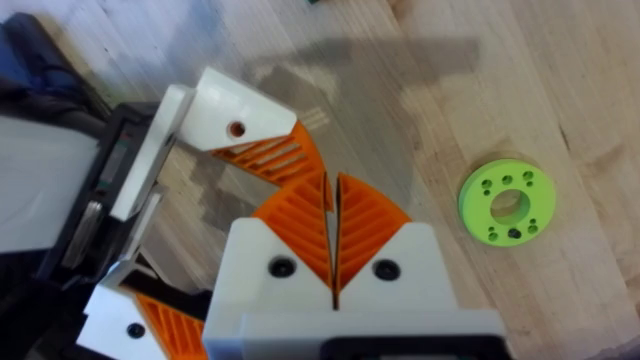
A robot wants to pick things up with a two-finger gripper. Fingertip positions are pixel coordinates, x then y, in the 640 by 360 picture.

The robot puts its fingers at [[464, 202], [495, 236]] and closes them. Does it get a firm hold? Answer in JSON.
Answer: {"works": false, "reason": "too_narrow"}

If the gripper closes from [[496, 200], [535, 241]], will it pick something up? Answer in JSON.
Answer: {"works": true}

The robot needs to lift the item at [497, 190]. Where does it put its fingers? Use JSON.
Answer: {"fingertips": [[461, 236], [499, 202]]}

